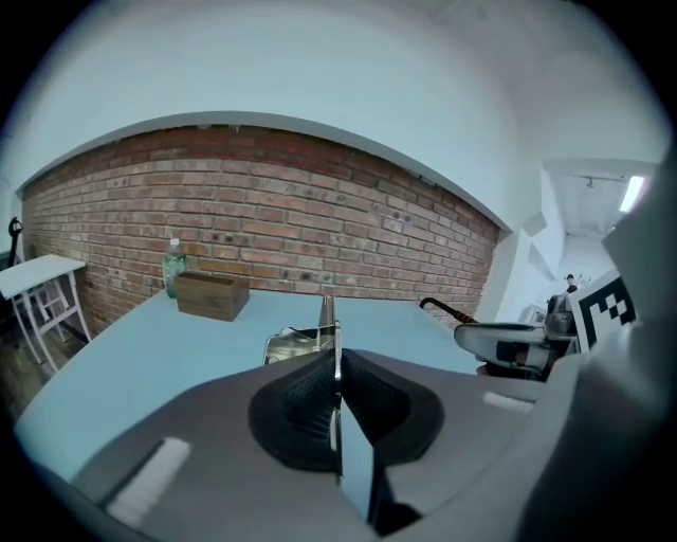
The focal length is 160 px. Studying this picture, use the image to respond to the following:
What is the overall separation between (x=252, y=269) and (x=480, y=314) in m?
1.742

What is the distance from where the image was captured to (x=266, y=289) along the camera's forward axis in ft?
2.130

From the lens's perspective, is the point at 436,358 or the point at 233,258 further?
the point at 233,258

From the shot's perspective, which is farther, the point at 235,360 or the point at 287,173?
the point at 287,173

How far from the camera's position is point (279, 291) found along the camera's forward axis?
2.191 feet

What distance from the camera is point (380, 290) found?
0.802m

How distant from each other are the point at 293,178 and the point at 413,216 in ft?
1.937

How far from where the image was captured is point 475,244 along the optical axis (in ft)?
3.058

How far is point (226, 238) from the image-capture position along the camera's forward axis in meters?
0.558

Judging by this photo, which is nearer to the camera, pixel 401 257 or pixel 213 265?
pixel 213 265

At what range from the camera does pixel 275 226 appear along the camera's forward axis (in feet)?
1.960

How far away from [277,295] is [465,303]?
4.433ft

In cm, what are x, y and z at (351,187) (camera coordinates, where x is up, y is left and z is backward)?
(35.3, -5.5, -63.4)

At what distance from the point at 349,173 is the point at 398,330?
661 millimetres

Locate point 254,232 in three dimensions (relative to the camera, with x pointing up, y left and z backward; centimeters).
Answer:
(15.2, 33.4, -58.1)

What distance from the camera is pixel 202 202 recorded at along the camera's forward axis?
19.47 inches

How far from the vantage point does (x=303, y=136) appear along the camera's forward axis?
0.525 metres
